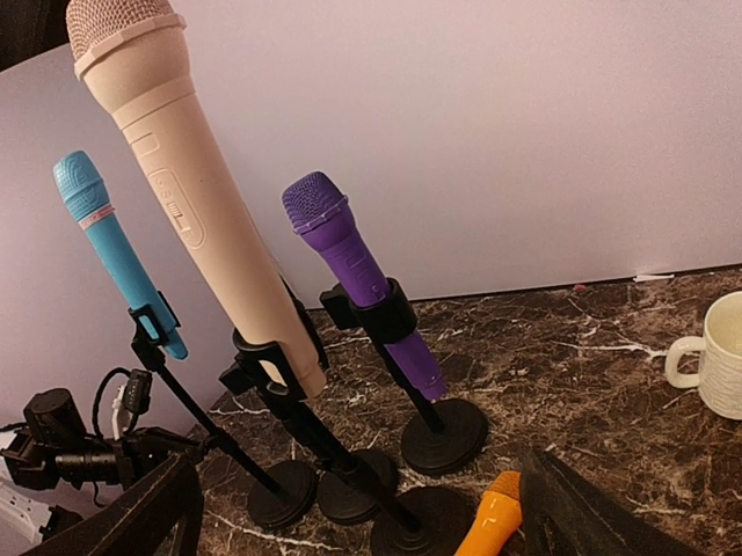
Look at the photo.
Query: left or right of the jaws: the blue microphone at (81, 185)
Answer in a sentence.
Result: To line up with the blue microphone at (81, 185), the gripper must shift left.
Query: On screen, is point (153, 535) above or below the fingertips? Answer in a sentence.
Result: Point (153, 535) appears below the fingertips in the camera image.
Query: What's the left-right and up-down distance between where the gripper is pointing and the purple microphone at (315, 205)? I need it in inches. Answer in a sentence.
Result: To point right at the purple microphone at (315, 205), I need to shift 1.3 in left and 0.5 in up.
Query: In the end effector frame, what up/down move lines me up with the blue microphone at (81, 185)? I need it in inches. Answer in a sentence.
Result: In the eye-in-hand camera, the up/down gap between the gripper's aim and the blue microphone at (81, 185) is 1.4 in up.
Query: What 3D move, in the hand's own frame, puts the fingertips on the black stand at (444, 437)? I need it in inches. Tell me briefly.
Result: You'd move 3.8 in right, 10.5 in down and 9.8 in forward.
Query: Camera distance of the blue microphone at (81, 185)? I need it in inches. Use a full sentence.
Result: The distance from the camera to the blue microphone at (81, 185) comes out to 11.8 in.
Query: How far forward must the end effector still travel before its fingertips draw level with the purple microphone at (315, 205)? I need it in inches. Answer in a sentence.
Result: The gripper's remaining advance to be level with the purple microphone at (315, 205) is 8.7 in.
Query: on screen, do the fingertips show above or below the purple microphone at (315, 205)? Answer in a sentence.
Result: The fingertips appear below the purple microphone at (315, 205) in the photo.
